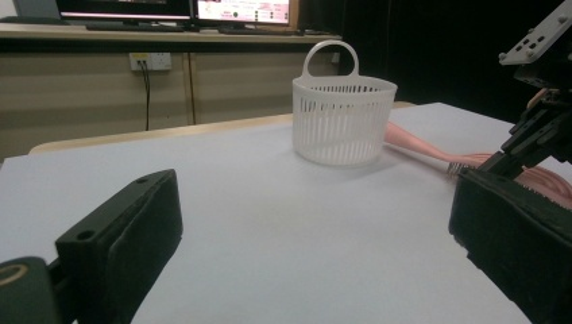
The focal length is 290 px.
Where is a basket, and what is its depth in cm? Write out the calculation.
Pixel: (341, 104)
Edge pixels: (293, 93), (387, 116)
Span in pixels = sqrt((387 - 293)^2 + (116 - 93)^2) = 97 px
True span: about 11.8 cm
Depth = focal length * true span / span in pixels = 290 * 11.8 / 97 = 35.3 cm
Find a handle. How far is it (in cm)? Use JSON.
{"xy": [327, 43], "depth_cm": 37.9}
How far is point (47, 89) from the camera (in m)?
1.169
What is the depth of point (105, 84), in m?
1.253
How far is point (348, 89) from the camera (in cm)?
42.1
